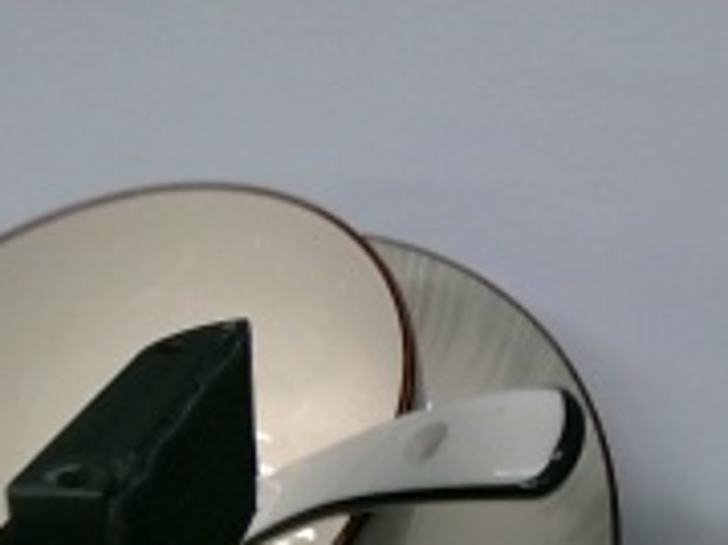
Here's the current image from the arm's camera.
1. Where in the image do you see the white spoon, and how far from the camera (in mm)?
(449, 445), 117mm
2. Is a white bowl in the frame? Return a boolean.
True
